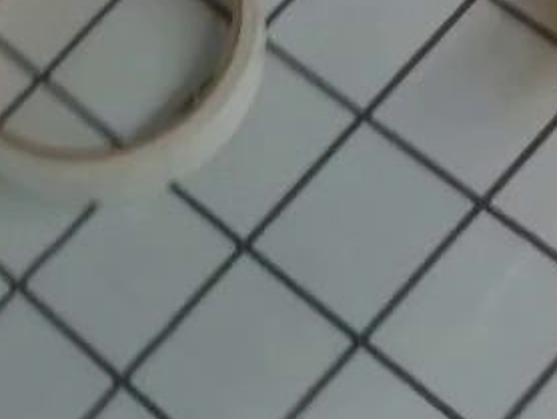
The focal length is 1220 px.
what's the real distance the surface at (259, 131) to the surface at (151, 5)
5.4 cm
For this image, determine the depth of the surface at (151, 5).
36.1 cm
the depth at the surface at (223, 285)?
32.2 cm
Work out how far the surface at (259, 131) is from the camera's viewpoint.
34.0 cm
